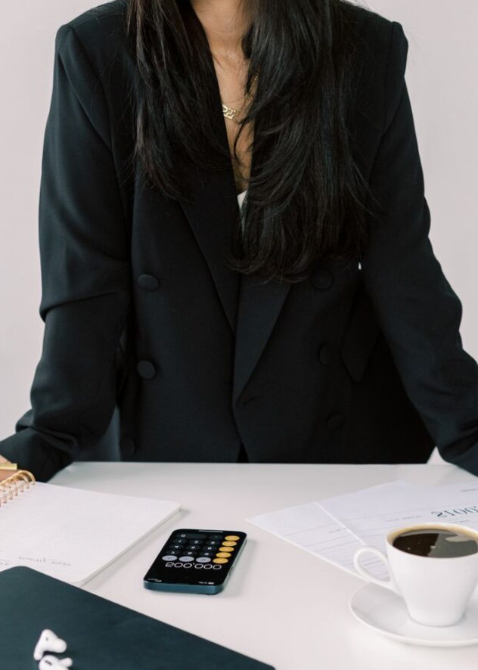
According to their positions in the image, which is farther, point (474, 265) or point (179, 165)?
point (474, 265)

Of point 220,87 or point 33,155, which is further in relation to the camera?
point 33,155

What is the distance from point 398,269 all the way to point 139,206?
1.27 feet

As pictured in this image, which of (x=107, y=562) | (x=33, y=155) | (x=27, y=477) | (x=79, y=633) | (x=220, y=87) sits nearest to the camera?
(x=79, y=633)

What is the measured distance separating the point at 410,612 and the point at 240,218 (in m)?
0.77

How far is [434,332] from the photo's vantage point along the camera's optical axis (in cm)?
148

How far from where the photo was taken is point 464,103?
118 inches

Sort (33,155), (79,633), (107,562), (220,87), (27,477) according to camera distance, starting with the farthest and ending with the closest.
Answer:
(33,155) > (220,87) > (27,477) > (107,562) > (79,633)

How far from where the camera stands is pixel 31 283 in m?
2.87

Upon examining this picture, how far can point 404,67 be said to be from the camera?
5.14 feet

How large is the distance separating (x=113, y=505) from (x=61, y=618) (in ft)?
1.09

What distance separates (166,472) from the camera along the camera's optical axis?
1388mm

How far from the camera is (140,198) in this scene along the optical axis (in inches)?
57.9

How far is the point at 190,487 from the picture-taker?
1318 mm

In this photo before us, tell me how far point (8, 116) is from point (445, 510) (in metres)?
1.95

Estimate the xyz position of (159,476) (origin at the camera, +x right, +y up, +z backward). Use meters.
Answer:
(-0.11, -0.19, -1.37)

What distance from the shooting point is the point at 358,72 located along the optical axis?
1518 millimetres

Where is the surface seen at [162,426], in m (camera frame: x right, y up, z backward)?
(-0.12, -0.14, -1.60)

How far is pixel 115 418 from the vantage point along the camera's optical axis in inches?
64.1

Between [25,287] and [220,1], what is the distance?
1.56 meters

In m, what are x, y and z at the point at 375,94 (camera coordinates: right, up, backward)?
(0.20, 0.36, -1.52)

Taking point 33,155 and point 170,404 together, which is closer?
point 170,404

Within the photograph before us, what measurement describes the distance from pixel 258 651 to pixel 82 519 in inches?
14.3
